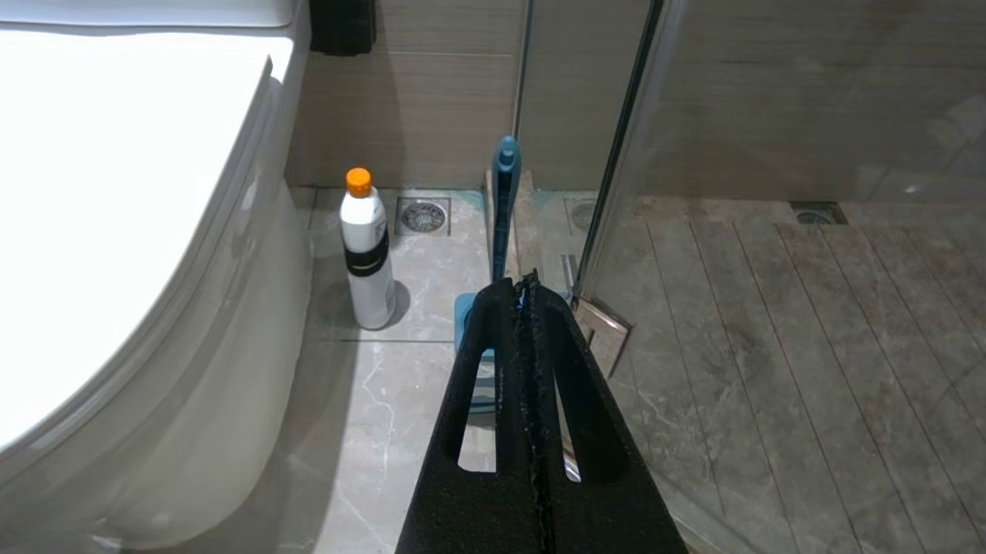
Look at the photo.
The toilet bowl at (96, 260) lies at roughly 415 mm from the camera.
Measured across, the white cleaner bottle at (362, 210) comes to 58 mm.
